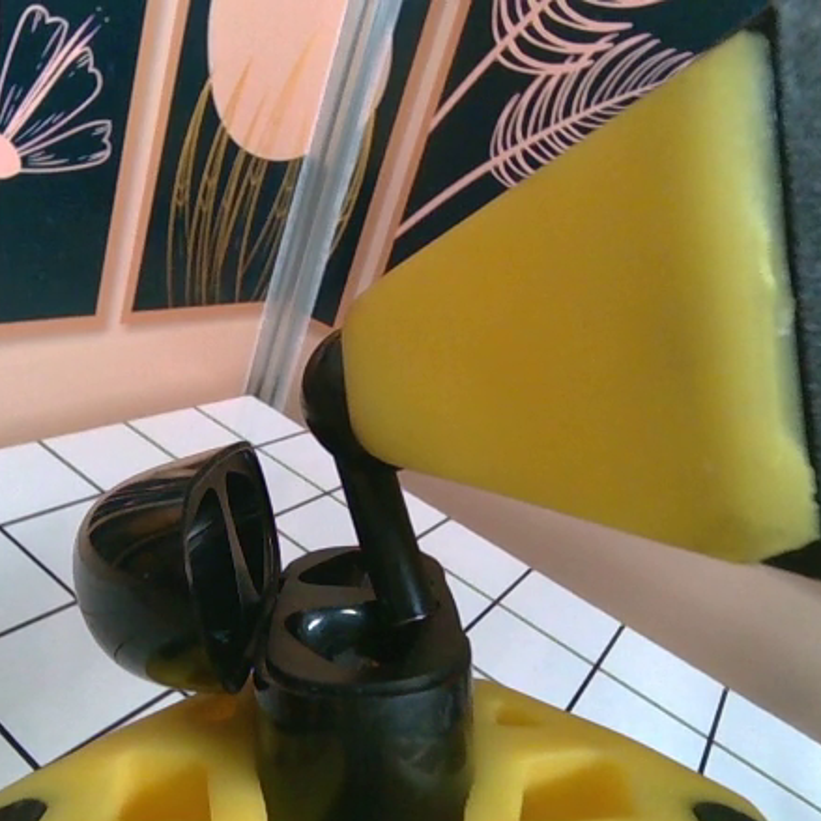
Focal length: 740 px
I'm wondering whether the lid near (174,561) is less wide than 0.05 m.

Yes

